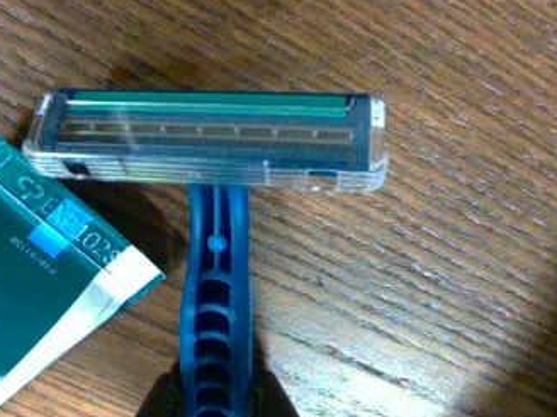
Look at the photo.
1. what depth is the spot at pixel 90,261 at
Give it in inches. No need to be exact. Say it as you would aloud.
three inches
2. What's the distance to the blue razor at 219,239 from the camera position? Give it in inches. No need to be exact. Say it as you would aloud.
three inches
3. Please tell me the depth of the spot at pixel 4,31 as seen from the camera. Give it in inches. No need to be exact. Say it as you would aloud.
three inches
